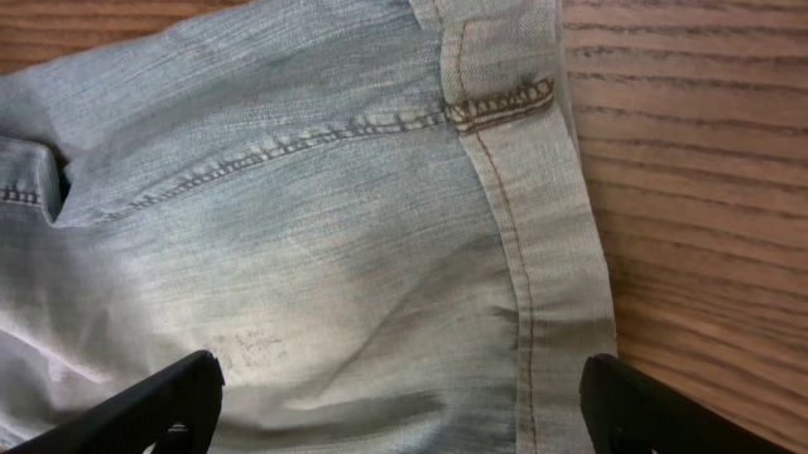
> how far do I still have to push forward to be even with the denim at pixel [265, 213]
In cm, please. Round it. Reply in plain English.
In the gripper's forward direction, the gap from the tips to the denim at pixel [265, 213] measures 10cm.
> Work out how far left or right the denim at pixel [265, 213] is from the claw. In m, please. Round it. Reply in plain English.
The lateral shift required before the jaws line up with the denim at pixel [265, 213] is 0.06m to the left.
